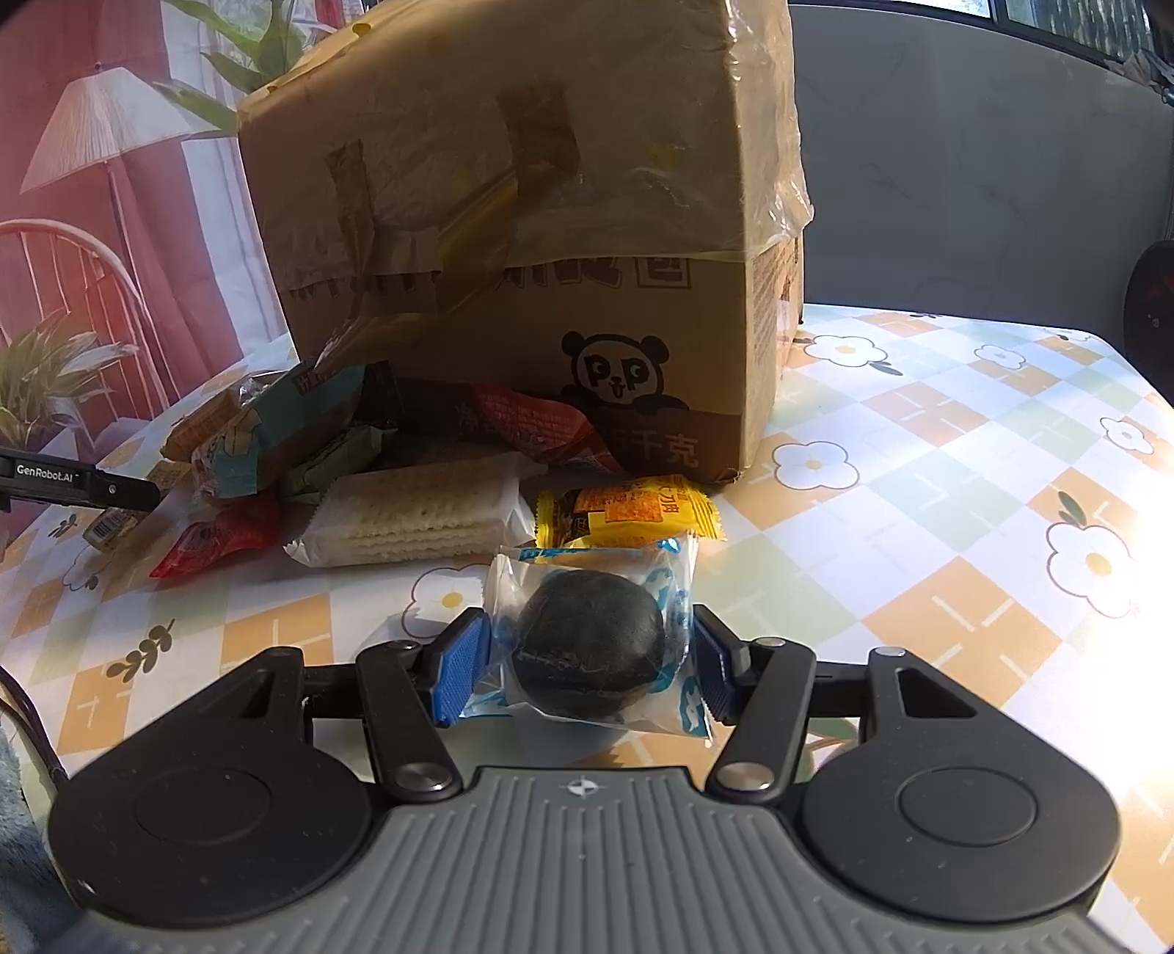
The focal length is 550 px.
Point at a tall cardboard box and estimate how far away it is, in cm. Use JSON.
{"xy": [540, 197], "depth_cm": 18.3}
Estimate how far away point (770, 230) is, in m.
0.18
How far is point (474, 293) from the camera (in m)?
0.21
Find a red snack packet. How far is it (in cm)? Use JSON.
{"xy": [552, 432], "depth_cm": 22.4}
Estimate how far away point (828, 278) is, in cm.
131.3
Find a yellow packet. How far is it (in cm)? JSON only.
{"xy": [642, 511], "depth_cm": 20.3}
